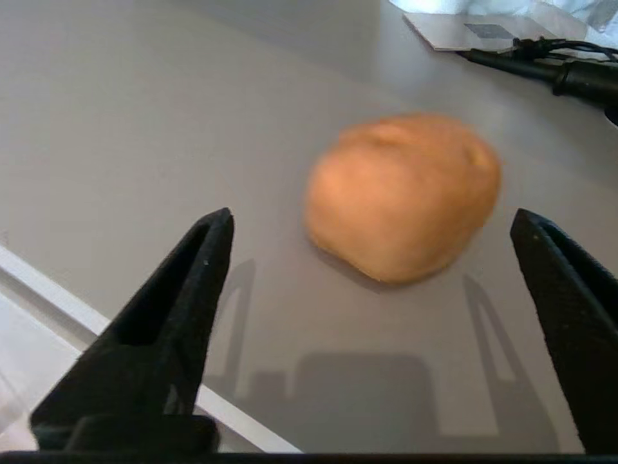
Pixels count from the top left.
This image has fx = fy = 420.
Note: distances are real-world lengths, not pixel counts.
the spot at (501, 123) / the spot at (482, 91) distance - 3.6 centimeters
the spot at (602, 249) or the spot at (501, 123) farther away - the spot at (501, 123)
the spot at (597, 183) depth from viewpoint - 20.3 centimeters
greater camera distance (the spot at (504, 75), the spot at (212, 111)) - the spot at (504, 75)
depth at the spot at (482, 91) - 25.6 centimeters
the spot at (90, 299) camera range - 13.1 centimeters
